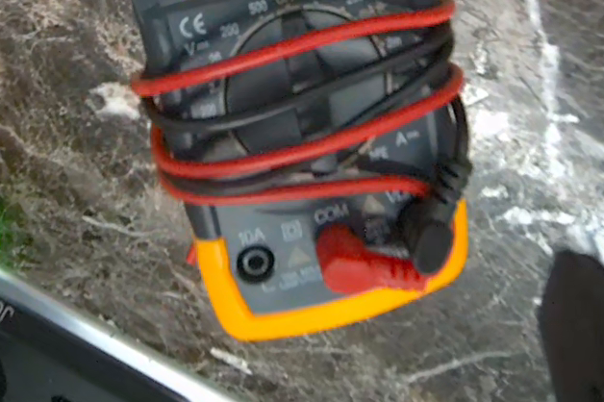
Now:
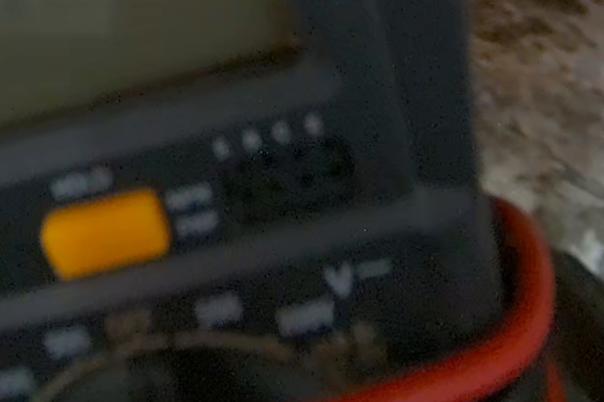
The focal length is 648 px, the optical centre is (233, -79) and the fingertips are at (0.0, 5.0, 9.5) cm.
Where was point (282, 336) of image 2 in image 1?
[347, 5]
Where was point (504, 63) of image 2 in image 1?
out of view
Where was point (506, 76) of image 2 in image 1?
out of view
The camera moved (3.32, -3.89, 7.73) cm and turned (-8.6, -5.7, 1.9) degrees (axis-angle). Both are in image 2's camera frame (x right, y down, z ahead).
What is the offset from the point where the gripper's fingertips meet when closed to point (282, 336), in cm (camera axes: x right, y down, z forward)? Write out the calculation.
Match in image 1: (347, 5)
Lens distortion: small
Corrected for the turn = (347, 5) rotated by (8.6, 5.7, -1.9) degrees = (415, -97)
Parallax in y = -97 − 336 = -433 px
Pixels from centre = -97 − (-79) = -18 px
Depth = (focal length × move down − pixels from centre × move ahead) / parallax = (648 × (-3.89) − (-18) × 7.73) / (-433) = (-2520.72 − (-139.14)) / (-433) = -2381.58 / (-433) = 5.5 cm
Right of the camera ≈ 0.4 cm
Down from the camera ≈ 3.3 cm
From the fingertips = (right, down, depth) − fingertips = (0.4, 3.3, 5.5) − (0.0, 5.0, 9.5) = (0.4, -1.7, -4.0) cm
Would closing now pinch that exact spot? no
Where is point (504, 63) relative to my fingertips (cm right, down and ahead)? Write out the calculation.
Match in image 1: out of view, so can't triangulate
Depth by eye ≈ 8.5 cm
Right of the camera ≈ 3.5 cm
Down from the camera ≈ 1.7 cm
From the fingertips = (right, down, depth) − fingertips = (3.5, 1.7, 8.5) − (0.0, 5.0, 9.5) = (3.5, -3.3, -1.0) cm
Would closing now pinch that exact spot? no
